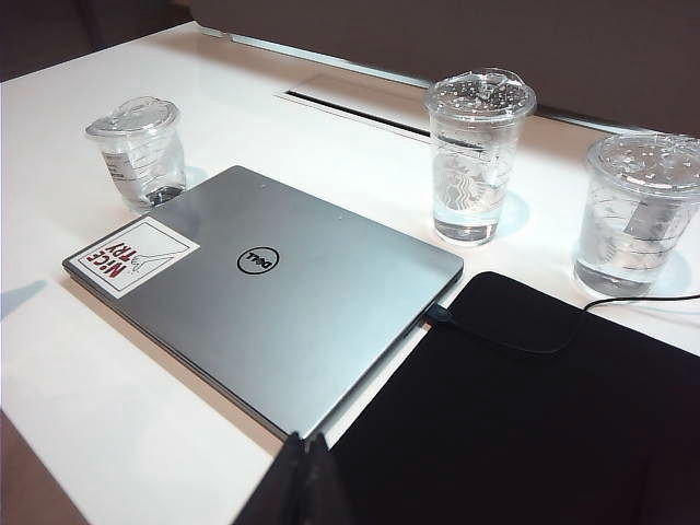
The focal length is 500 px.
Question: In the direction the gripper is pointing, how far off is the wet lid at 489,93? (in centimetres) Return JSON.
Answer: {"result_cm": 38.8}

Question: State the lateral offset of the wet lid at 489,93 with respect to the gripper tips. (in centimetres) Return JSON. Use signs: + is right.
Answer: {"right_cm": 11.7}

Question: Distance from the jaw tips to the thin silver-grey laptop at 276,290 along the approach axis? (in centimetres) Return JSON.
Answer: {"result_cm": 29.8}

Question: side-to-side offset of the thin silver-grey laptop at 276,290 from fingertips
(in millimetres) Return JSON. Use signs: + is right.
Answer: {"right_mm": -68}

